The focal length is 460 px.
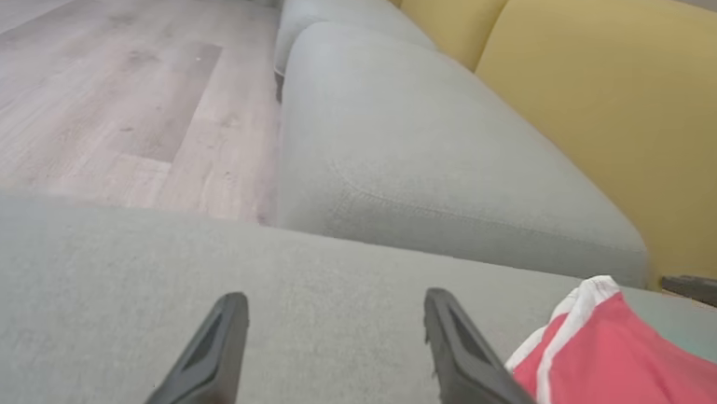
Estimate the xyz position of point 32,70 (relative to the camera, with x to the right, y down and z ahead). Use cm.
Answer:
(-101.0, -41.0, 140.2)

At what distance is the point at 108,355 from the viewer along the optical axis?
23.5 centimetres

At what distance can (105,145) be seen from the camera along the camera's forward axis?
1.149 meters

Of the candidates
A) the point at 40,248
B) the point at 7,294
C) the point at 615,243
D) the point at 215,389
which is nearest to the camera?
the point at 215,389

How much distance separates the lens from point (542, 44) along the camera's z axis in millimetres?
1294

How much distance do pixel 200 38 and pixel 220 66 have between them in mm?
387

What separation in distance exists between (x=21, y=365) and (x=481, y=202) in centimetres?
57.3

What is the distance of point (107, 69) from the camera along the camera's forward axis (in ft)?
5.170

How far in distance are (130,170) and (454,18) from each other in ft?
4.355

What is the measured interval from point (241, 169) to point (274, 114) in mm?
480

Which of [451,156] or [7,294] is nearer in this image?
[7,294]

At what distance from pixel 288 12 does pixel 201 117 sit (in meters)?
0.636

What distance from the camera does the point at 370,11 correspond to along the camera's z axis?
78.43 inches

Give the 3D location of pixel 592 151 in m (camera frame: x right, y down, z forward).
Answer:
(0.486, -0.102, 0.993)

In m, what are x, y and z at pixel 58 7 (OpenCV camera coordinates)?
(-1.304, -0.844, 2.004)

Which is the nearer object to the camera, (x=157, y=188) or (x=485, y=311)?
(x=485, y=311)

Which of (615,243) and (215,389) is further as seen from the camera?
(615,243)

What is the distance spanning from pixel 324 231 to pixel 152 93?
1162 mm

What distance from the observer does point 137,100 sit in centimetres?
144.1

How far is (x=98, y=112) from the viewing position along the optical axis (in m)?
1.295

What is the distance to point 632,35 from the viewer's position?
999mm

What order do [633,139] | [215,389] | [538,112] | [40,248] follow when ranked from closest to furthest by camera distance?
1. [215,389]
2. [40,248]
3. [633,139]
4. [538,112]

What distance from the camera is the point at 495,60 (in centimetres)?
151.1
